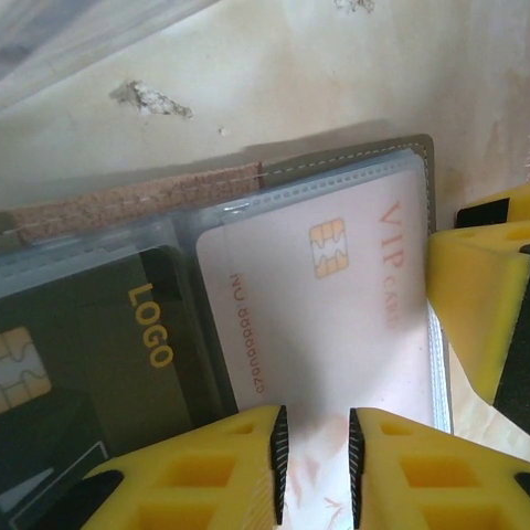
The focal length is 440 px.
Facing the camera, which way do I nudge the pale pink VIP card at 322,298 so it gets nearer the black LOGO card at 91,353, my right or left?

right

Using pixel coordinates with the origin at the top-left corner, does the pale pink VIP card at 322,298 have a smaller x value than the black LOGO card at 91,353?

no

